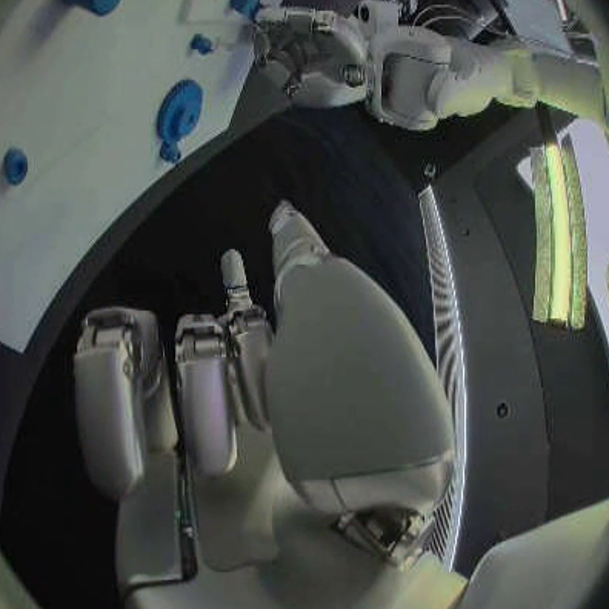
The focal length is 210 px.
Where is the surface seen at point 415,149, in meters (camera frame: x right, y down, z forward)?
(1.436, -1.542, 2.113)

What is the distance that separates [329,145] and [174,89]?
4.940 feet

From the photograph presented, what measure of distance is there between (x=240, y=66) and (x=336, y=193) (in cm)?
109.5

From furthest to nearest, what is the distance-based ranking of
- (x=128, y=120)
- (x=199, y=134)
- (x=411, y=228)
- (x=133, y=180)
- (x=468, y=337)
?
(x=411, y=228), (x=468, y=337), (x=199, y=134), (x=133, y=180), (x=128, y=120)

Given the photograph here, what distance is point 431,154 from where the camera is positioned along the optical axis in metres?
2.073

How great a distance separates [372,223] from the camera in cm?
138.8

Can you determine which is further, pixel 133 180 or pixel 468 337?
pixel 468 337

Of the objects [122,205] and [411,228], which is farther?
[411,228]

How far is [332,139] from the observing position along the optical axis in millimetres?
1439

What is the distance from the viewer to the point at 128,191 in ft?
0.539

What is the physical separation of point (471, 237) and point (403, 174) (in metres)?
1.148

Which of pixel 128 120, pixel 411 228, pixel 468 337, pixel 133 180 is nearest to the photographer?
pixel 128 120

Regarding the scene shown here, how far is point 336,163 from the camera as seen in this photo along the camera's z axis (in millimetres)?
1337

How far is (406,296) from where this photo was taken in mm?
1389

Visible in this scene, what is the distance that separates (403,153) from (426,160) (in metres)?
0.320

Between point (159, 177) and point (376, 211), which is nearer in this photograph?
point (159, 177)

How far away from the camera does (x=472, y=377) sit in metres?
1.126

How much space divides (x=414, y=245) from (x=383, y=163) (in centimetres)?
81.9

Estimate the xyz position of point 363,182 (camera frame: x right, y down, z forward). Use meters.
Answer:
(0.483, -0.779, 1.506)

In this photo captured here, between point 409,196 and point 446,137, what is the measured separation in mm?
858

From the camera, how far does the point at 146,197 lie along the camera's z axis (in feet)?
0.726

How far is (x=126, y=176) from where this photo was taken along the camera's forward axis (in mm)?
148

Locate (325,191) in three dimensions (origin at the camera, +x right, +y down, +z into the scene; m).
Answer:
(0.128, -0.538, 1.155)
